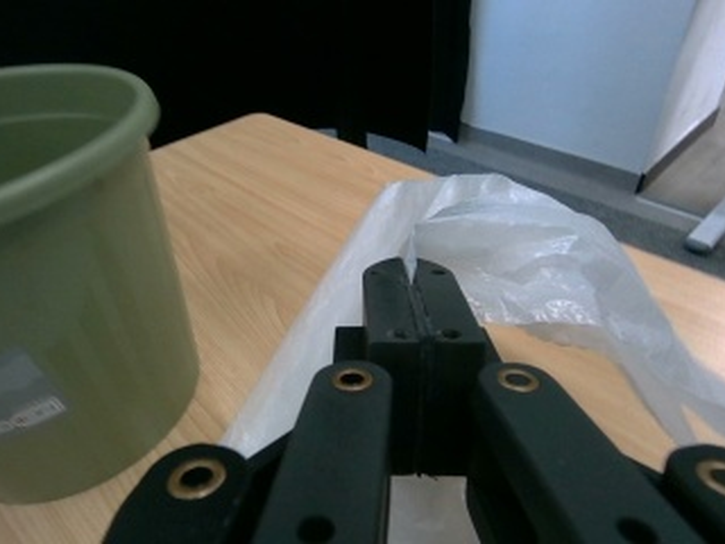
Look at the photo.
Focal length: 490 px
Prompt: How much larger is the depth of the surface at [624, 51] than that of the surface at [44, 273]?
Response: The surface at [624, 51] is 129.9cm farther back.

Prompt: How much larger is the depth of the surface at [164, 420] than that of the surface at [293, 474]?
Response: The surface at [164, 420] is 26.3cm farther back.

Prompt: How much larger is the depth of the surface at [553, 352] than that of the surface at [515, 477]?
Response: The surface at [553, 352] is 30.0cm farther back.

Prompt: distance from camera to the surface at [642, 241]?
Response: 148.3cm from the camera.

